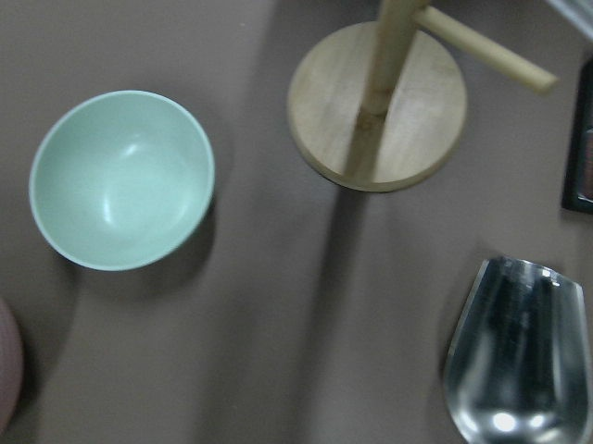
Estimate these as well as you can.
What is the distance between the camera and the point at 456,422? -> 0.312 metres
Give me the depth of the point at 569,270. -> 0.339 metres
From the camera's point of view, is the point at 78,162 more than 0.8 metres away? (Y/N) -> N
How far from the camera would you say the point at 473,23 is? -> 0.380 metres
